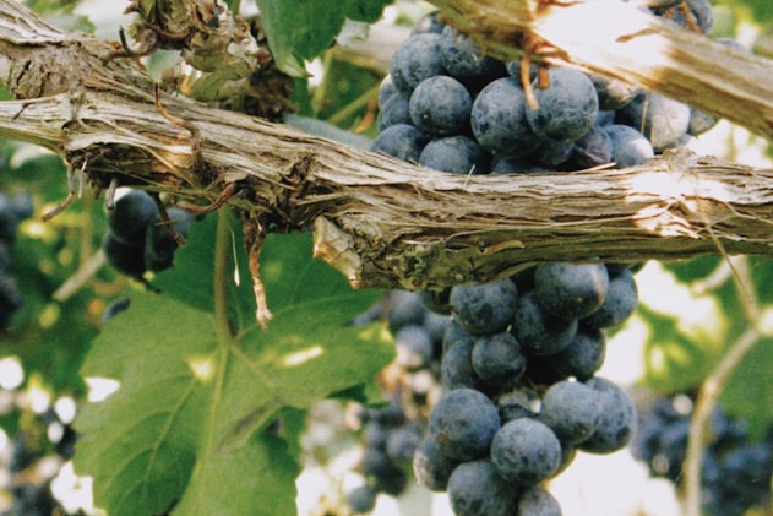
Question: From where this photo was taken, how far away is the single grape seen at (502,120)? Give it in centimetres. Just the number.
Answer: 39.5

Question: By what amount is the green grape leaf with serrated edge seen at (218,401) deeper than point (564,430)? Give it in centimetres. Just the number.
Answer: 7.2

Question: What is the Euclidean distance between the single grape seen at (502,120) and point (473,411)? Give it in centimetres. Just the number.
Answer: 7.9

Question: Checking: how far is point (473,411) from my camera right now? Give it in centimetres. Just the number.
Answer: 43.2

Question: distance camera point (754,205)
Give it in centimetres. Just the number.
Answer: 37.8

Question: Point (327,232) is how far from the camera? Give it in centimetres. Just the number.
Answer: 39.2

